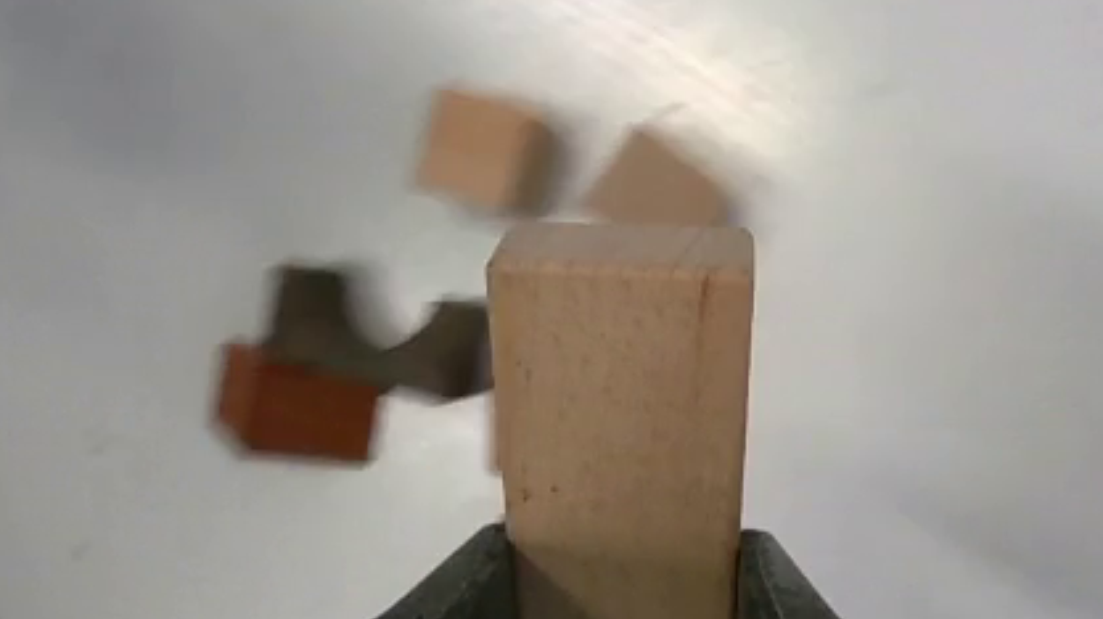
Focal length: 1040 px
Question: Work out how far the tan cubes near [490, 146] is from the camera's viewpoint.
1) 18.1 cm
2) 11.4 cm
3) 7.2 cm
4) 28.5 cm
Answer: 4) 28.5 cm

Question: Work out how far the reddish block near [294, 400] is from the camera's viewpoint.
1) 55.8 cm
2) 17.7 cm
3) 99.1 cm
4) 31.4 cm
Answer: 4) 31.4 cm

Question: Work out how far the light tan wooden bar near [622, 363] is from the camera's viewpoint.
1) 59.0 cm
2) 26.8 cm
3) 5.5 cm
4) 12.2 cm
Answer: 4) 12.2 cm

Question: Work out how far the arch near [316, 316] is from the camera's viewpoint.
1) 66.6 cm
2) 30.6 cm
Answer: 2) 30.6 cm

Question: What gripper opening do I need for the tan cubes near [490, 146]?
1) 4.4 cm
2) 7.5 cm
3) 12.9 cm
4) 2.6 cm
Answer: 1) 4.4 cm

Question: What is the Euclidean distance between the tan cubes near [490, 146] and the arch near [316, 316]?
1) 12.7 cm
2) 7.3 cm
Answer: 2) 7.3 cm

